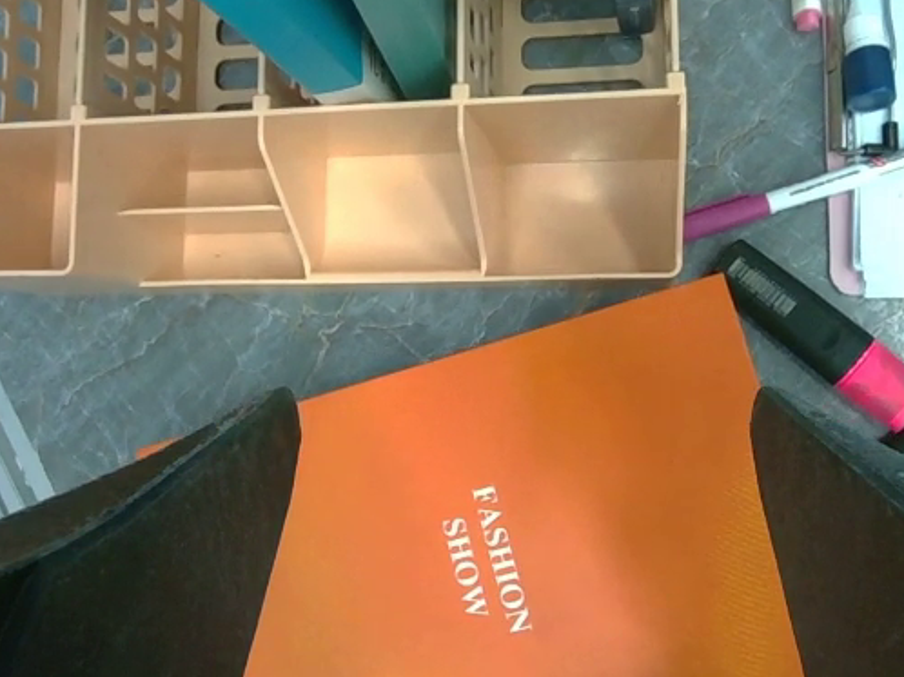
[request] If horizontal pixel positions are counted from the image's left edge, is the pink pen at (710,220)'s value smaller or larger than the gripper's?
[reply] larger
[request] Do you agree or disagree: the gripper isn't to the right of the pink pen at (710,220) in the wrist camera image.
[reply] agree
